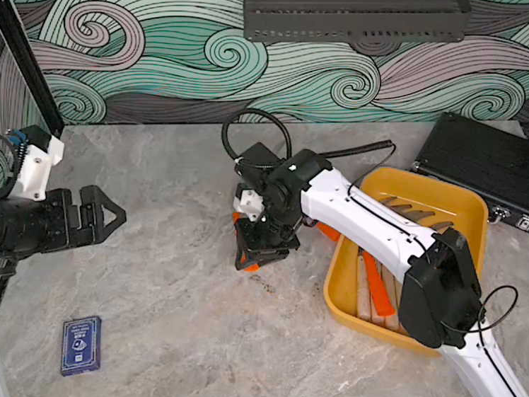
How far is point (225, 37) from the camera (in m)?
1.093
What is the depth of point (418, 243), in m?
0.608
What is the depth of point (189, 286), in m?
0.971
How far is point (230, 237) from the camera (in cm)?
103.6
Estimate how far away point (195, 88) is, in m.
1.214
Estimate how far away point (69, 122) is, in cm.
127.4
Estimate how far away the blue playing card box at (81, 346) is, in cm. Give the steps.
Physical size ≈ 9.0 cm
Edges: (81, 318), (81, 373)
Size in pixels = 373 − 318 = 55 px
Focal length ≈ 510 px
Depth = focal length × physical size / size in pixels = 510 × 9.0 / 55 = 83.5 cm
